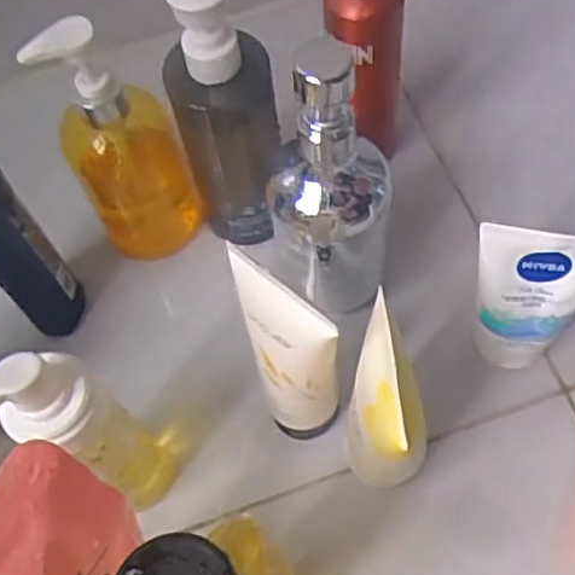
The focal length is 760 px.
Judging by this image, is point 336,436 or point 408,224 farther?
point 408,224

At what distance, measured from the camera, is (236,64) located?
422mm

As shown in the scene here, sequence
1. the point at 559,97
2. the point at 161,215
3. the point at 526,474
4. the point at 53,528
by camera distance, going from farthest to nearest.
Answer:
1. the point at 559,97
2. the point at 161,215
3. the point at 526,474
4. the point at 53,528

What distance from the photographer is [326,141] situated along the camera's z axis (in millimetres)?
393

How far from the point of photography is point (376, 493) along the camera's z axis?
46.2 cm

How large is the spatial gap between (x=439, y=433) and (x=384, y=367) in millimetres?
155

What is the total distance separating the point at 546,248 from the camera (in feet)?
1.30

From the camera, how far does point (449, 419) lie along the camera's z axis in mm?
482

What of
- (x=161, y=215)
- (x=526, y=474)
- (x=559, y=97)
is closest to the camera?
(x=526, y=474)

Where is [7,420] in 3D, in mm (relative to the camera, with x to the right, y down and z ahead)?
(-124, 59, 341)

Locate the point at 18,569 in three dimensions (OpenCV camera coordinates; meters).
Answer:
(-0.100, 0.105, 0.285)

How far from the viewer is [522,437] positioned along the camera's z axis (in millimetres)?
474

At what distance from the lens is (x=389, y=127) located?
527 millimetres

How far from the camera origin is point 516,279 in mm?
421

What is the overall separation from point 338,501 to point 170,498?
4.08 inches

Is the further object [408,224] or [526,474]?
[408,224]

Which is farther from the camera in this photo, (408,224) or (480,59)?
(480,59)

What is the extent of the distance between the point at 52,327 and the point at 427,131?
12.36 inches

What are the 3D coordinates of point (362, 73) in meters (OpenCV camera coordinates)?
(0.048, -0.136, 0.485)

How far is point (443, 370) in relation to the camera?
49.6cm

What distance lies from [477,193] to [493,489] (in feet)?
0.73

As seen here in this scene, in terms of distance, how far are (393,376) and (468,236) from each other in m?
0.23

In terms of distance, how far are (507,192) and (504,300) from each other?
0.510 ft
